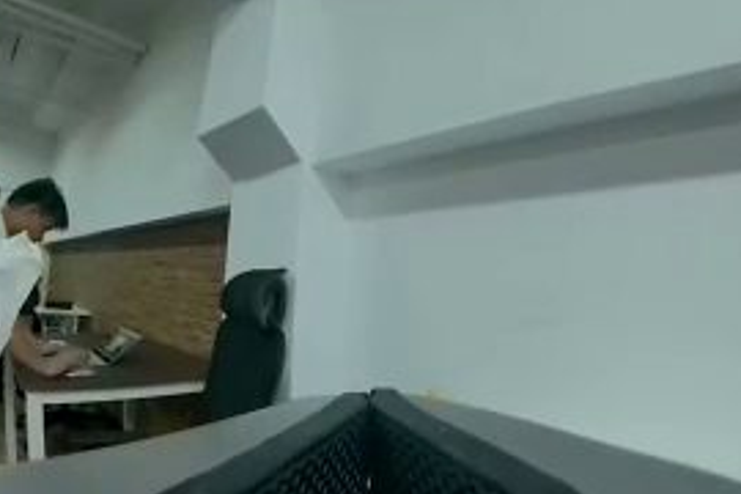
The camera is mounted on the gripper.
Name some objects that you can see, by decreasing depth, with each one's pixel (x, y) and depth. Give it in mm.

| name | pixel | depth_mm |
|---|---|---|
| white desk | [152, 369] | 1456 |
| black office chair | [248, 355] | 980 |

